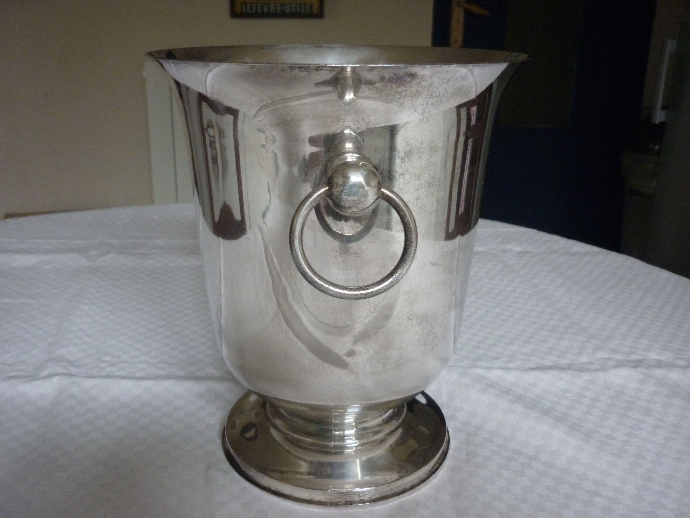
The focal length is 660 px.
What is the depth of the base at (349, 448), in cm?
41.2
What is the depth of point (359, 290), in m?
0.274
